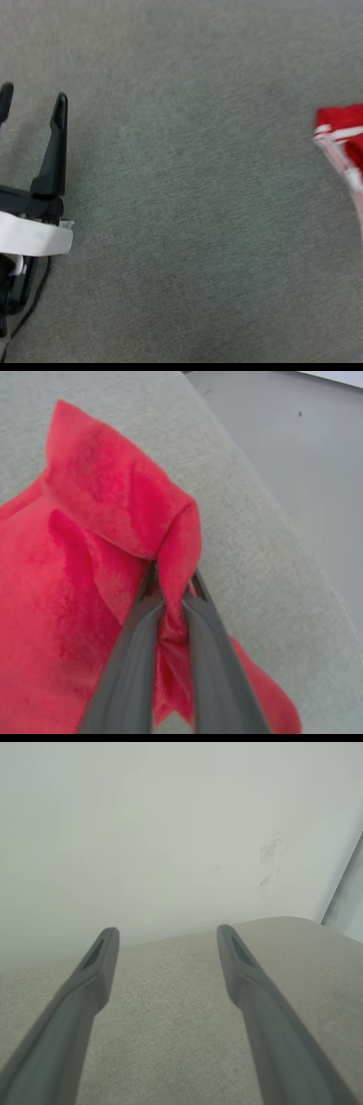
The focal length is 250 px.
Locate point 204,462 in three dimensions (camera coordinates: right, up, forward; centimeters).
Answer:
(1.7, 6.8, 18.4)

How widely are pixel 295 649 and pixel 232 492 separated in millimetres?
112

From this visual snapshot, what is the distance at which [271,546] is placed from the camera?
17.2 cm

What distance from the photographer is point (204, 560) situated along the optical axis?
6.42 inches

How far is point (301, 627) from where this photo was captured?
0.523ft

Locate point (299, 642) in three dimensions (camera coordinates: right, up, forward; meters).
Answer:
(0.074, -0.056, 0.157)

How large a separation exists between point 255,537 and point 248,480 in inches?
1.77

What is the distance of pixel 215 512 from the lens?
0.174 m

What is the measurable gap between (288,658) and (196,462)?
0.146 meters

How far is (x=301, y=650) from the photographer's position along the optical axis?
0.512 feet

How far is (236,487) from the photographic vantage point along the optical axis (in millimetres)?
182

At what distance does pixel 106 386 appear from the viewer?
19.4 cm

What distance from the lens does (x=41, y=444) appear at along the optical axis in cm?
16.9

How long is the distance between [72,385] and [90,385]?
0.049ft

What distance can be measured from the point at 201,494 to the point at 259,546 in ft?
0.177

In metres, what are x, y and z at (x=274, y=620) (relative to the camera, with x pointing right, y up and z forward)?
(0.059, -0.043, 0.158)

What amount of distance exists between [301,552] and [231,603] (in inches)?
2.47

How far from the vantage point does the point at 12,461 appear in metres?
0.163
